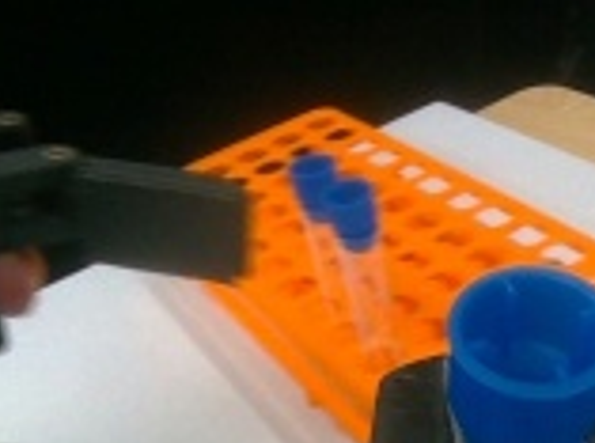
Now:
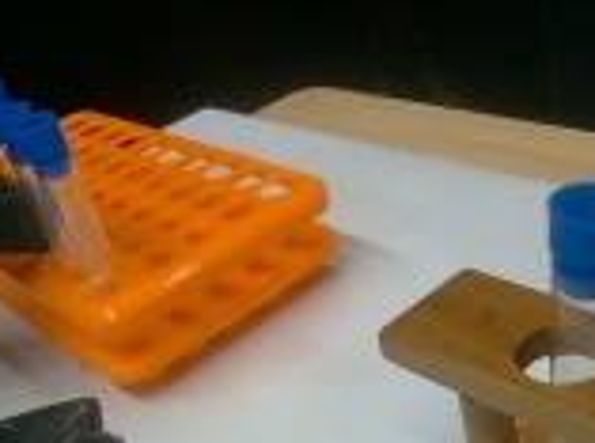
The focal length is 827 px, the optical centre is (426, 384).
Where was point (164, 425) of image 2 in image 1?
out of view
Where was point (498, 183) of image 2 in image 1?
out of view
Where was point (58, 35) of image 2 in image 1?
out of view
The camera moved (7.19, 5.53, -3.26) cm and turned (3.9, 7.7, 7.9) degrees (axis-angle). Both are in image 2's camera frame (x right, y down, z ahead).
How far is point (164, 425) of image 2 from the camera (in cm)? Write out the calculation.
Same point in image 1: out of view, so can't triangulate
Depth ≈ 33.4 cm
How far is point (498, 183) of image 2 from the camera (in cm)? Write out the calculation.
Same point in image 1: out of view, so can't triangulate
Depth ≈ 44.3 cm
